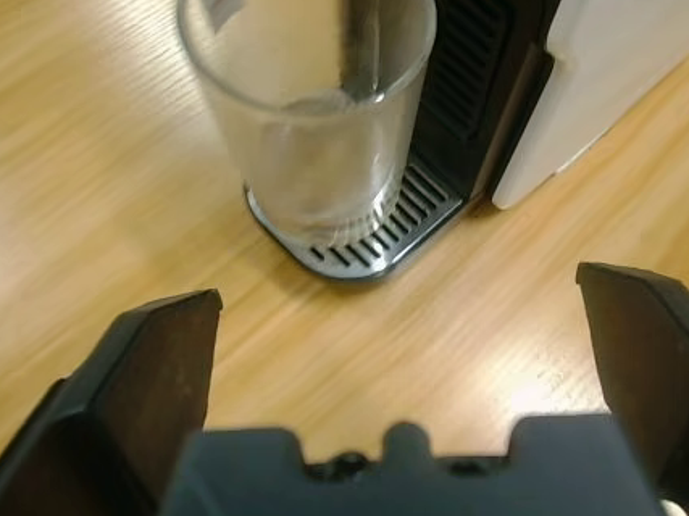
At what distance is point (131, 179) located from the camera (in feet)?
0.832

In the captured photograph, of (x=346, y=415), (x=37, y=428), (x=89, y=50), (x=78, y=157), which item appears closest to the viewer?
(x=37, y=428)

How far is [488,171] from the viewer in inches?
8.04

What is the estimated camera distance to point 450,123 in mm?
195

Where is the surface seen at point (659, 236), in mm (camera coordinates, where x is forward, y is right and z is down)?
(238, 163, -12)

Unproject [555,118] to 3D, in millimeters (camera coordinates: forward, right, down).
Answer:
(181, 79, -52)

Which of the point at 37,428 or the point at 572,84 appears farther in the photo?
the point at 572,84

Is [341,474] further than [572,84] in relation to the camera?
No

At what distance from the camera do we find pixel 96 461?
0.077m

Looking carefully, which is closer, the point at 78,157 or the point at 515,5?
the point at 515,5

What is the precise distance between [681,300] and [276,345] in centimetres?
16.6

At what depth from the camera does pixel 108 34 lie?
0.293 meters

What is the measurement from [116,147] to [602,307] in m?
0.242

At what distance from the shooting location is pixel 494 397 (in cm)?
20.4

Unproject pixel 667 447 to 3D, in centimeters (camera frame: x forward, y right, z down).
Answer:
(7.5, 5.6, 3.2)

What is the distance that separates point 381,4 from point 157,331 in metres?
0.133

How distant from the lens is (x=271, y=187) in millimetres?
179

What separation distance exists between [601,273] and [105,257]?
213 mm

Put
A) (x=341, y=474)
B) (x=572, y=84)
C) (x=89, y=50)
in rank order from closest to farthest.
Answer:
(x=341, y=474)
(x=572, y=84)
(x=89, y=50)

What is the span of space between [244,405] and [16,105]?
0.197 meters

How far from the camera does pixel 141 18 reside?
0.977 feet

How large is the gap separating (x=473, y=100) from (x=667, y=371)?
124 millimetres

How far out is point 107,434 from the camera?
76 millimetres
